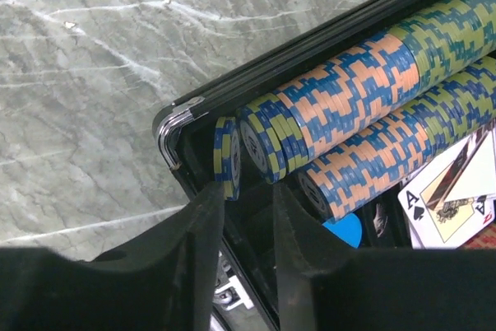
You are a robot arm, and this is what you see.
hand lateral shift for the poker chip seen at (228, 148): Left by 8mm.
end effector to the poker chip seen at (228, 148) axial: 16mm.
